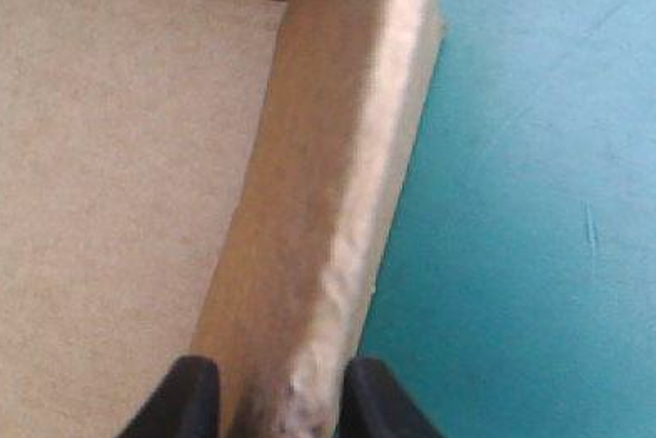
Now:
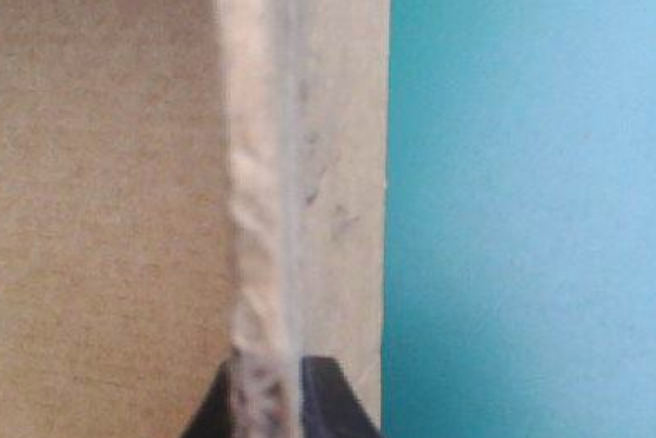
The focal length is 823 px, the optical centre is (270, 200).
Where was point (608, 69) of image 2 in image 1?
out of view
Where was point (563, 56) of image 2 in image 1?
out of view
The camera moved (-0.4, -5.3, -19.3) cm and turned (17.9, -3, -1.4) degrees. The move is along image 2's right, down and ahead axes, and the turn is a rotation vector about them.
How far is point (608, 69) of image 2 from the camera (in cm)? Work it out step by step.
Same point in image 1: out of view, so can't triangulate
Depth ≈ 38.2 cm
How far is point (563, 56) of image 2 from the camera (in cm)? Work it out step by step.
Same point in image 1: out of view, so can't triangulate
Depth ≈ 39.0 cm
